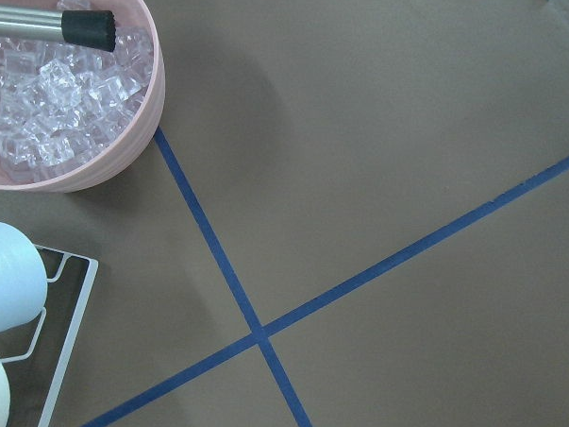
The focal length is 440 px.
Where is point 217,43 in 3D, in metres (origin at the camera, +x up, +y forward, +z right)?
(0.167, 0.435, -0.066)

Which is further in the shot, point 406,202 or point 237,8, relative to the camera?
point 237,8

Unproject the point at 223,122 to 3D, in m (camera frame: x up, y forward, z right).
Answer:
(0.086, 0.416, -0.058)

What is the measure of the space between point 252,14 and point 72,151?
0.721 feet

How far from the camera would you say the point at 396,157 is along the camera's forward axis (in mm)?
399

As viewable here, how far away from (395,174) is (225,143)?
0.521ft

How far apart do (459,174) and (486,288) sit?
10.3 cm

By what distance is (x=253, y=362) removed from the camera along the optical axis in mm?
367

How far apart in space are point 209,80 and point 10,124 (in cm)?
17.4

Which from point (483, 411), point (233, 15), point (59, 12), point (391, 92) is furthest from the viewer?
point (233, 15)

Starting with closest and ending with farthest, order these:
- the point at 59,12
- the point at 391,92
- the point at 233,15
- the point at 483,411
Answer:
the point at 59,12
the point at 483,411
the point at 391,92
the point at 233,15

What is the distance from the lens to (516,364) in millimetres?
354

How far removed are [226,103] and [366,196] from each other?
15.9 centimetres

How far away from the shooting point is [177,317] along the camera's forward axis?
1.245 ft

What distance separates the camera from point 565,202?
1.255ft

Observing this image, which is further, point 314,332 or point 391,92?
point 391,92

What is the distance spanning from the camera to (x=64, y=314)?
0.38 meters

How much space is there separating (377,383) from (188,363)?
0.522ft

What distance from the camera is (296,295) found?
14.86 inches

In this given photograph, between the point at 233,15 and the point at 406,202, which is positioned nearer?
the point at 406,202

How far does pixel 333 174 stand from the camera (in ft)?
1.31

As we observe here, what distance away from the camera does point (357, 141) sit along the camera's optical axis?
1.328ft

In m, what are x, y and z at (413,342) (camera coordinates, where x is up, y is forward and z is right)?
(-0.107, 0.363, 0.108)
